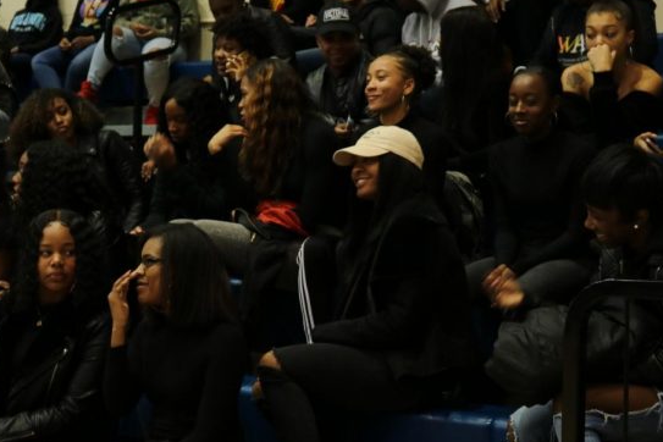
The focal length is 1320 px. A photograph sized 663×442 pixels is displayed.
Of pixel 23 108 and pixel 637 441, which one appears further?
pixel 23 108

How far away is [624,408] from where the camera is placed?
2950mm

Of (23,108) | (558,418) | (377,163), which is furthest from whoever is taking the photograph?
(23,108)

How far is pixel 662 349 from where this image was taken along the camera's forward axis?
3367 millimetres

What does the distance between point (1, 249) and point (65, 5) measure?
15.4 ft

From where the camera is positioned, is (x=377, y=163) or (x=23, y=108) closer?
(x=377, y=163)

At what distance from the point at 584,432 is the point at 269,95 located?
2.12m

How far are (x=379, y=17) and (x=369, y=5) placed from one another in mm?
130

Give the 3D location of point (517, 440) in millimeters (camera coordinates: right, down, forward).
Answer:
(490, 579, 3493)

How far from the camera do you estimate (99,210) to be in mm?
5237

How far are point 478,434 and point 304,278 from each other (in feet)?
2.79

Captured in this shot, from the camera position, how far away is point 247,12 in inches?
239

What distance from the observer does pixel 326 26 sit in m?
5.70

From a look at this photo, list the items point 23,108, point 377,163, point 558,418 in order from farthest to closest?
point 23,108 > point 377,163 > point 558,418

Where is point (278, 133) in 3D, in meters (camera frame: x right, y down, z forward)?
(-0.19, -0.32, 4.82)

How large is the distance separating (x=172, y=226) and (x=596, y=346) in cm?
144

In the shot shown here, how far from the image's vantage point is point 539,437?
3.45 m

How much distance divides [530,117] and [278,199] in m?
0.99

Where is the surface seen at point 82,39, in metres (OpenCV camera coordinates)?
(-1.57, -1.15, 8.37)

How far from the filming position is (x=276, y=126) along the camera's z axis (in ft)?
15.8

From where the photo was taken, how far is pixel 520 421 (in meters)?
3.50

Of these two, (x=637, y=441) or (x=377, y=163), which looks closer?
(x=637, y=441)

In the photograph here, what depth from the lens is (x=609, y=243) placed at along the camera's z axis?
3465mm
